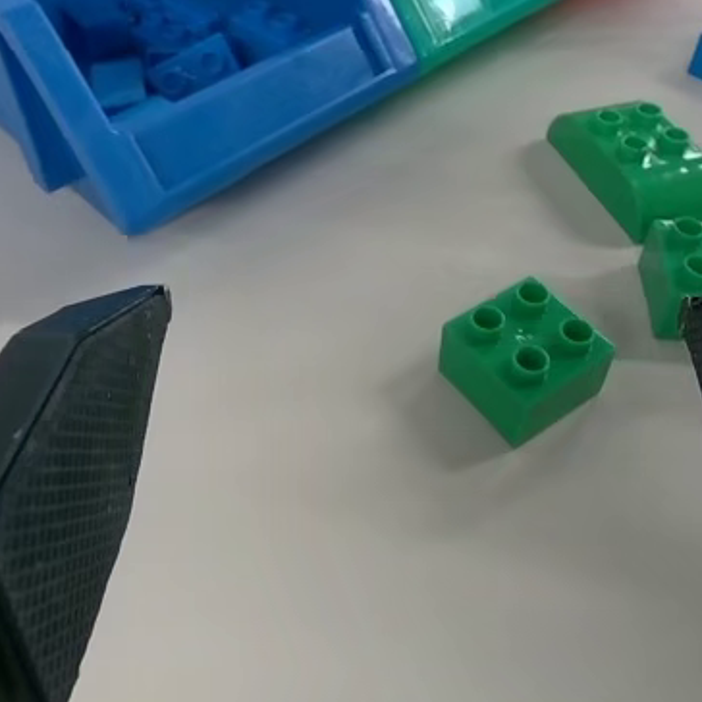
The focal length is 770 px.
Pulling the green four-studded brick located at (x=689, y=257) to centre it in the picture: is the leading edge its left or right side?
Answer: left
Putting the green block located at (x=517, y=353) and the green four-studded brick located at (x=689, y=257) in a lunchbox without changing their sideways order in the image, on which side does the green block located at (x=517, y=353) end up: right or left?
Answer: left
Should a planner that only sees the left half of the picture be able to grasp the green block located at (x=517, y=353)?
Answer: no
